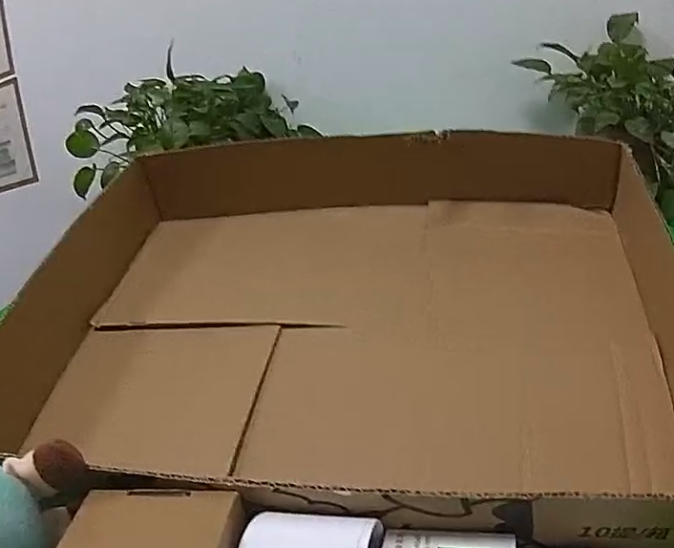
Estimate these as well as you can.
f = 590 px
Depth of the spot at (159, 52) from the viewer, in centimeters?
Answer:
147.0 cm
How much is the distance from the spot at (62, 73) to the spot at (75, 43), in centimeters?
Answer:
10.3 cm
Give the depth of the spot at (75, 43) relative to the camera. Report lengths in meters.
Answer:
1.506 m
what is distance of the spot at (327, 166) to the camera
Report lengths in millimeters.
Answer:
539 mm
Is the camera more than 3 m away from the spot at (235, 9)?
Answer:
no
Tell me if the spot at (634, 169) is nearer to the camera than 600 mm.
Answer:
yes
